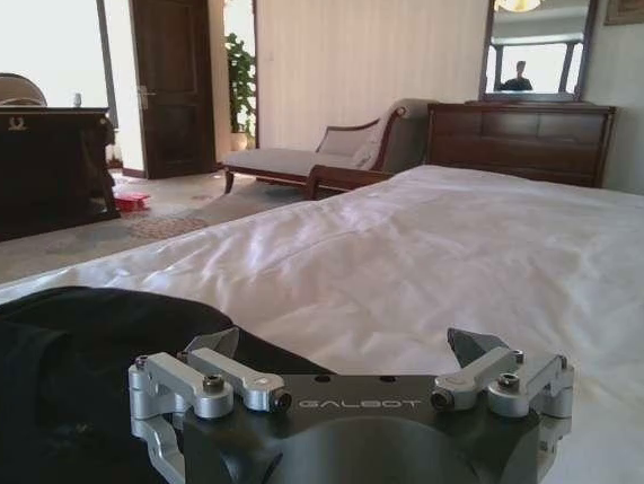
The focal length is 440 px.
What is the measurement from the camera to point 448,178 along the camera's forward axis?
4.785 feet

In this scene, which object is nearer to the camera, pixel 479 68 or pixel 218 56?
pixel 479 68

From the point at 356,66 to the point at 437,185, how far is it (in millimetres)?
2950

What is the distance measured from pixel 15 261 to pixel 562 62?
3.668m

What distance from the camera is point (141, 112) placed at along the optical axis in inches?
184.78

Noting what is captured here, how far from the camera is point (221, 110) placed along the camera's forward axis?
543.9cm

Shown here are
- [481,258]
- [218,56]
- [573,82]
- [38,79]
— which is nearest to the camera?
[481,258]

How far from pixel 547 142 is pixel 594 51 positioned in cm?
77.6

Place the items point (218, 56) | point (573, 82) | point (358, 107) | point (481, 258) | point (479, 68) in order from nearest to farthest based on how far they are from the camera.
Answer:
1. point (481, 258)
2. point (573, 82)
3. point (479, 68)
4. point (358, 107)
5. point (218, 56)

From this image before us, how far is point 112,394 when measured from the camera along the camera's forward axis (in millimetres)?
340

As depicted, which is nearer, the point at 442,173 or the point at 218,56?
the point at 442,173

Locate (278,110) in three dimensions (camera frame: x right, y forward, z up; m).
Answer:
(-0.460, 4.611, 1.384)

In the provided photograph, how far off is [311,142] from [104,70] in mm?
2723

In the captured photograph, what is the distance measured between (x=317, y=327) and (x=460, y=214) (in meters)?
0.615

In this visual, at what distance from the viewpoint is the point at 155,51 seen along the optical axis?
15.304ft

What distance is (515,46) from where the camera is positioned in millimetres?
3146

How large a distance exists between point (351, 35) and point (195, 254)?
145.64 inches

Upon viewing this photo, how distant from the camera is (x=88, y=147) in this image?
335.6 centimetres

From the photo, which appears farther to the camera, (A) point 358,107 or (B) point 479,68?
(A) point 358,107

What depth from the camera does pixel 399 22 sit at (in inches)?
143.37

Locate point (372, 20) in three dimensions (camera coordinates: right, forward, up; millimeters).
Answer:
(440, 3781, 1917)

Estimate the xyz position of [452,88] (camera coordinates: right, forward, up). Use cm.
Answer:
(105.2, 352.1, 123.5)

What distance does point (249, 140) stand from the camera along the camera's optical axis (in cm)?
555.3
